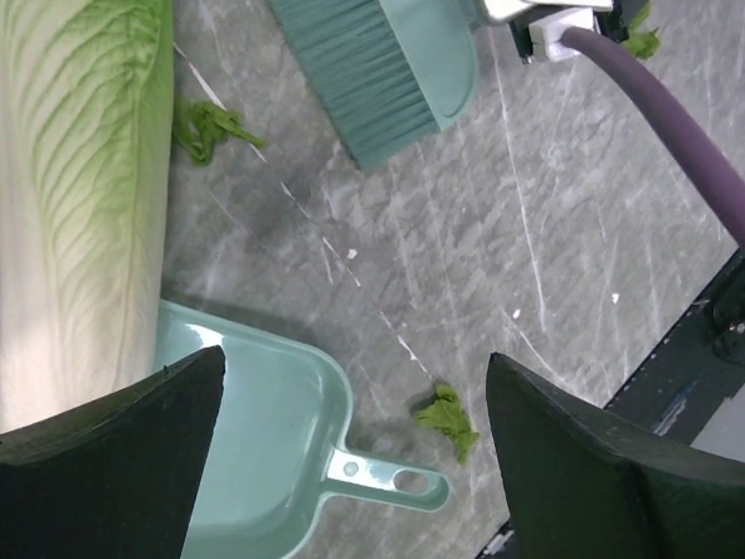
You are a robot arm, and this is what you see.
- Reading the image line by line, starting at the top like a page of text, which of the teal dustpan near (262, 463) or the long pale cabbage near (73, 188) comes later?
(A) the teal dustpan
(B) the long pale cabbage
- (A) the teal dustpan
- Is `depth(the teal dustpan near (262, 463)) - depth(the long pale cabbage near (73, 188))` negative or positive?
(A) negative
(B) positive
- (B) positive
- Towing the teal dustpan near (262, 463) and the long pale cabbage near (73, 188) away from the lens together, is the teal dustpan near (262, 463) the trailing one?
(A) no
(B) yes
- (A) no
- If you numbered the teal dustpan near (262, 463) and the long pale cabbage near (73, 188) from right to left, which would get number 1: the long pale cabbage near (73, 188) or the teal dustpan near (262, 463)?
(A) the teal dustpan
(B) the long pale cabbage
- (A) the teal dustpan
- Relative to the long pale cabbage near (73, 188), is steering to the right a move away from or toward it?
(A) toward
(B) away from
- (B) away from
- Sweeping right in the camera image, does the gripper travel away from or toward the teal dustpan near (262, 463)?
(A) toward
(B) away from
- (B) away from
